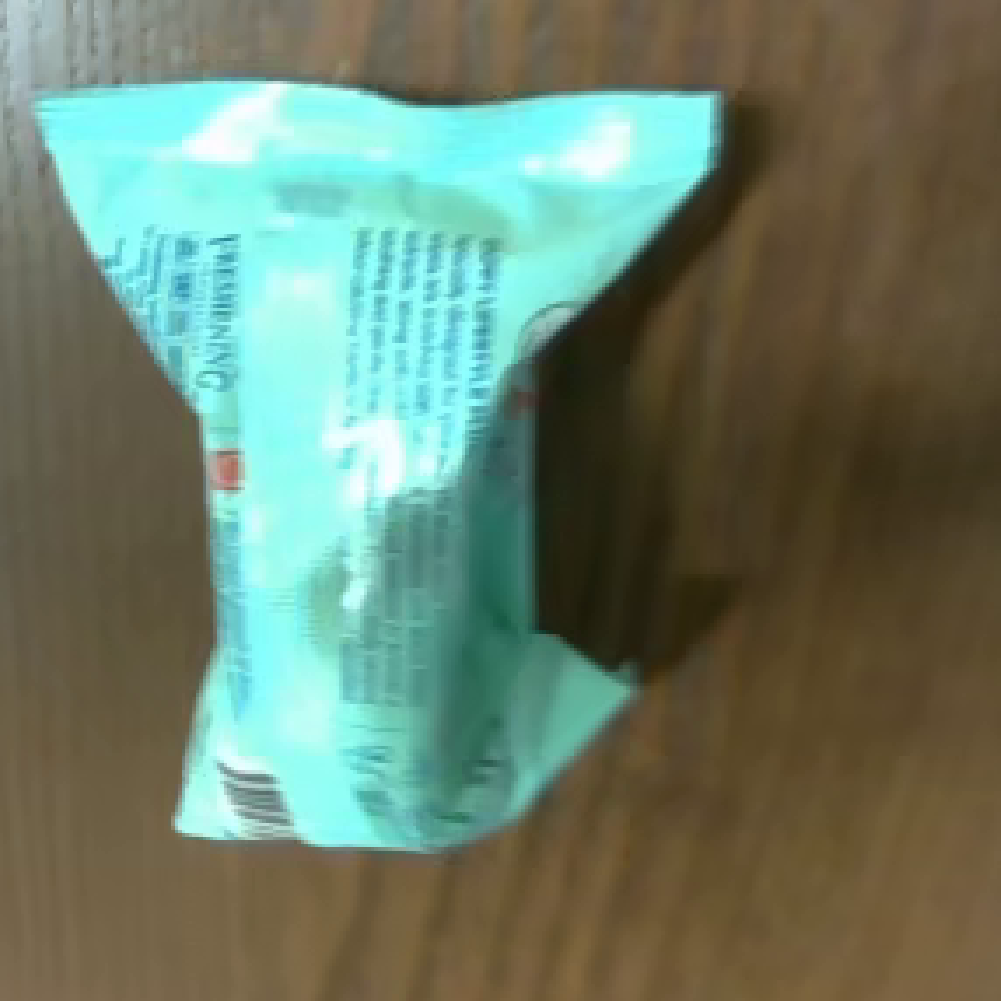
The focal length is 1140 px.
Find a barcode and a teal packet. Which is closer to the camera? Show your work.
Barcode: pixel (253, 792), depth ≈ 16.7 cm
Teal packet: pixel (355, 243), depth ≈ 14.1 cm
Depths: 14.1 < 16.7
Closer: teal packet
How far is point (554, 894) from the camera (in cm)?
22.2
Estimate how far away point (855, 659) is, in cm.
20.2
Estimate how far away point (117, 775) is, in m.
0.212
